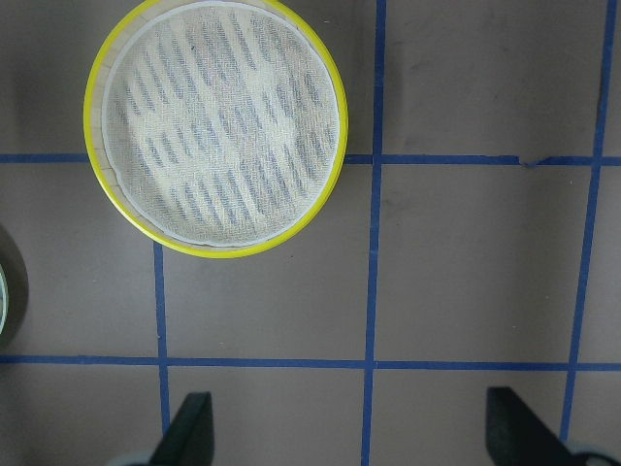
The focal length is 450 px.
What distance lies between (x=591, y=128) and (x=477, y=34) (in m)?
0.16

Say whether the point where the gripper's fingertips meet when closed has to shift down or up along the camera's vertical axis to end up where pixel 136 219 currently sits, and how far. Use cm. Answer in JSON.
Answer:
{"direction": "up", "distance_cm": 6.9}

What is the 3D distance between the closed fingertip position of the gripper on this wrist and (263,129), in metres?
0.29

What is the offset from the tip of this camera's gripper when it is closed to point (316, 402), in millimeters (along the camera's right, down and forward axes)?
(-7, 145, 380)

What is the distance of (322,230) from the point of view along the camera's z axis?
0.50 m

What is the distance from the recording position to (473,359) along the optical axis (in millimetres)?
526

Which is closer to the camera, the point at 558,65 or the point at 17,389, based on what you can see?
the point at 558,65

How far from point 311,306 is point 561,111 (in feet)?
1.12

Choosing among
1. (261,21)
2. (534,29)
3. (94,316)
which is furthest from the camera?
(94,316)

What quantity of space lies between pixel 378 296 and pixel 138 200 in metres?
0.28

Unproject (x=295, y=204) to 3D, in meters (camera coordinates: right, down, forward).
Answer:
(-0.015, -0.026, 0.408)

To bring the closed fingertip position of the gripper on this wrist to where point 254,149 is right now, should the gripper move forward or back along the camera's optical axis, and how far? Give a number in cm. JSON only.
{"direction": "forward", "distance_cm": 24.6}

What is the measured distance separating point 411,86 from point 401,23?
64 millimetres

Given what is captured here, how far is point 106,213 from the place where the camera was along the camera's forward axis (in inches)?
19.83

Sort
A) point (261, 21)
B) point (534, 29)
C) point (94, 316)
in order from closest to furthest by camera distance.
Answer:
point (261, 21) < point (534, 29) < point (94, 316)

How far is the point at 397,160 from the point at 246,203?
0.18 meters

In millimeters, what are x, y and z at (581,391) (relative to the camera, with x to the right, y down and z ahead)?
(318, 187, 531)

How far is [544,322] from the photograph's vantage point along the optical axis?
1.695 ft

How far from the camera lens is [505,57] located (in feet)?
1.53

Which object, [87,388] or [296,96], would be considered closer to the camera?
[296,96]

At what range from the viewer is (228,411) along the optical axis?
21.44 inches

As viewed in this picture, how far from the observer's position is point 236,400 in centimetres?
54.2

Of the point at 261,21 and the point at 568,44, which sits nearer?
the point at 261,21

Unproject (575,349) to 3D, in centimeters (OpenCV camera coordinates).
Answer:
(30.5, 13.4, 52.1)

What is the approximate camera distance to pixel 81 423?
0.55 meters

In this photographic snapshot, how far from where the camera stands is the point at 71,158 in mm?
493
